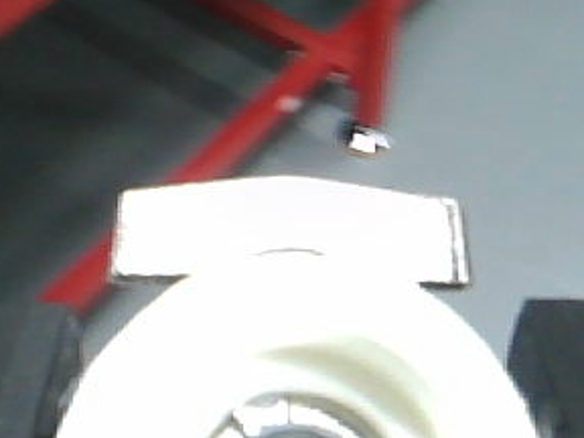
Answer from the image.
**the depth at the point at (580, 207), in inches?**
It's about 57.6 inches away.

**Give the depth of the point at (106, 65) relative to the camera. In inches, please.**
The depth is 63.5 inches.

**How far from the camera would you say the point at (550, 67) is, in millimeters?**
I'd say 1624 millimeters.

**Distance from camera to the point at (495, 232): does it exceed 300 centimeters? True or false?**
false

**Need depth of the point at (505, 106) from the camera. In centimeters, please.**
Roughly 157.3 centimeters.

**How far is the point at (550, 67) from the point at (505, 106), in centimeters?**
Looks like 12.1 centimeters.

